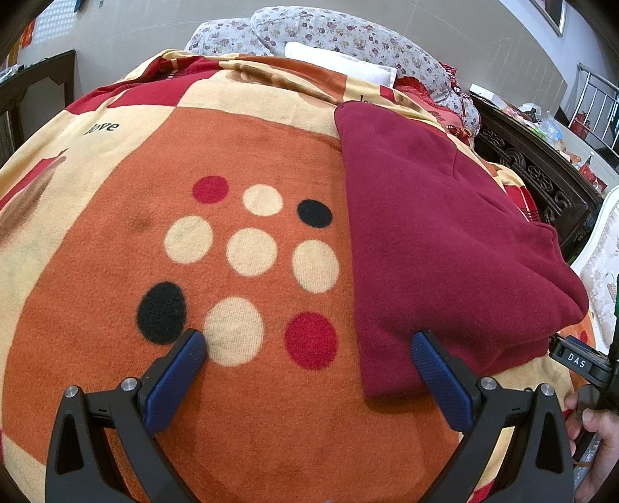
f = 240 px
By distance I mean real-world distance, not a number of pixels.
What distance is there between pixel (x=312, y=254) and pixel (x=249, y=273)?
4.4 centimetres.
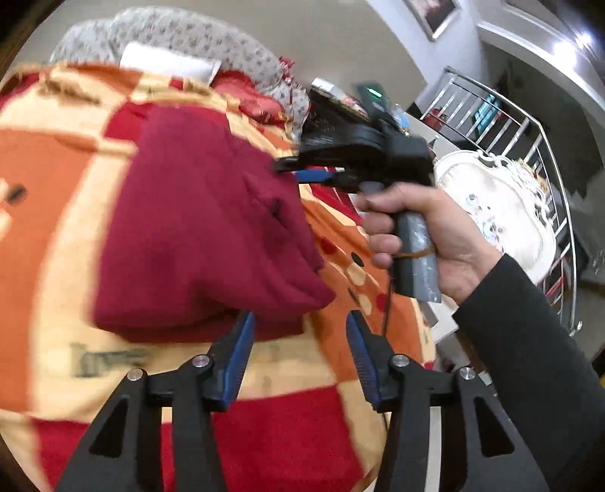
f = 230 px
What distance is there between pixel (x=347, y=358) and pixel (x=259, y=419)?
11.9 centimetres.
